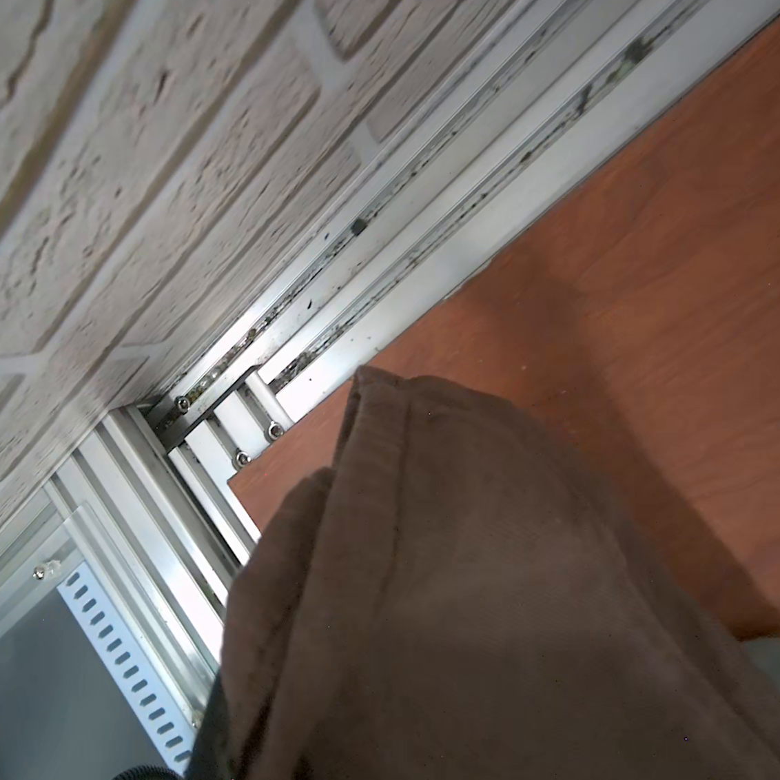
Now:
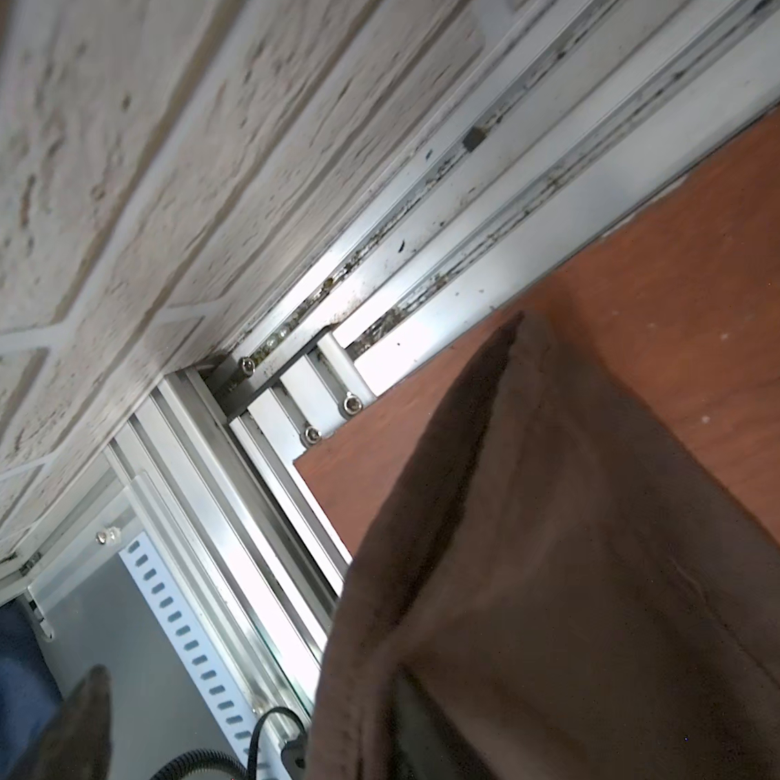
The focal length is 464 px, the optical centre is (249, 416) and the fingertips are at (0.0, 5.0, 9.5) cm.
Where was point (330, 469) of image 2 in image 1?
[259, 485]
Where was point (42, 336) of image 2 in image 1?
[22, 363]
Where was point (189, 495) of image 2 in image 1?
[131, 522]
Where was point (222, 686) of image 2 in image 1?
[162, 709]
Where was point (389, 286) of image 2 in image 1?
[300, 334]
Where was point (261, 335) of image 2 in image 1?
[195, 377]
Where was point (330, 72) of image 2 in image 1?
[253, 178]
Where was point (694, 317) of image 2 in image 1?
[505, 354]
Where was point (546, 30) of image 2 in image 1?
[402, 156]
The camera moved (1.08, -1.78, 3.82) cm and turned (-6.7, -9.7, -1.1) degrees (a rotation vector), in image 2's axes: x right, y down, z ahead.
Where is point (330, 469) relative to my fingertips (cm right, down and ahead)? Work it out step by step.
In image 1: (259, 485)
Lens distortion: small
With the camera's turn undone = (259, 485) rotated by (6.7, 9.7, 1.1) degrees = (337, 432)
Disparity in y = 432 - 469 = -37 px
Pixels from centre = 432 - 416 = 16 px
Depth = (focal length * move down - pixels from centre * move ahead) / disparity = (464 * (-1.78) - 16 * 3.82) / (-37) = (-825.92 - 61.12) / (-37) = -887.04 / (-37) = 24.0 cm
Right of the camera = (x - centre x) * depth / focal length = (330 - 249) * 24.0 / 464 = 4.2 cm
Down from the camera = (y - centre y) * depth / focal length = (469 - 416) * 24.0 / 464 = 2.7 cm
From the fingertips = (right, down, depth) - fingertips = (4.2, 2.7, 24.0) - (0.0, 5.0, 9.5) = (4.2, -2.3, 14.5) cm
Would the fingertips close on that exact spot? no
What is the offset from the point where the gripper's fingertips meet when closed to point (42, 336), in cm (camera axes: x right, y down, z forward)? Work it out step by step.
In image 1: (22, 363)
Lens distortion: small
With the camera's turn undone = (22, 363) rotated by (6.7, 9.7, 1.1) degrees = (111, 309)
Disparity in x = 111 - 42 = 69 px
Pixels from centre = 111 - 249 = -138 px
Depth = (focal length * move right - pixels from centre * move ahead) / disparity = (464 * 1.08 - (-138) * 3.82) / 69 = (501.12 - (-527.16)) / 69 = 1028.28 / 69 = 14.9 cm
Right of the camera ~ -6.6 cm
Down from the camera ~ -2.4 cm
From the fingertips = (right, down, depth) - fingertips = (-6.6, -2.4, 14.9) - (0.0, 5.0, 9.5) = (-6.6, -7.4, 5.4) cm
Would the fingertips close on that exact spot? no
